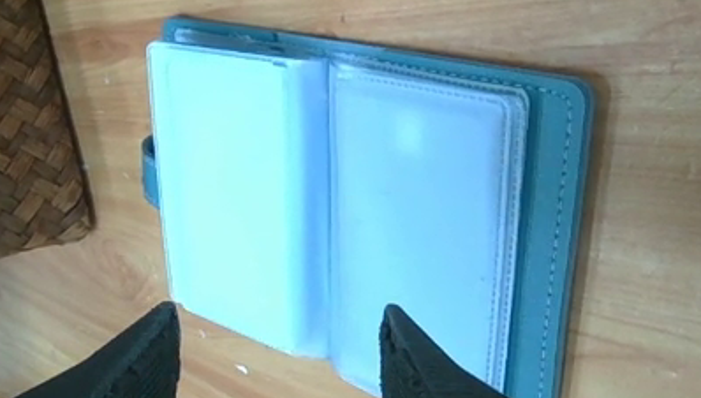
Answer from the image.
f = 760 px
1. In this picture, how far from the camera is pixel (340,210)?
approx. 21.6 cm
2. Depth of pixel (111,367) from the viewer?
approx. 10.4 cm
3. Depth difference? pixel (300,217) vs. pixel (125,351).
approx. 11.4 cm
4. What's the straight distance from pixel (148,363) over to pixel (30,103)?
approx. 25.4 cm
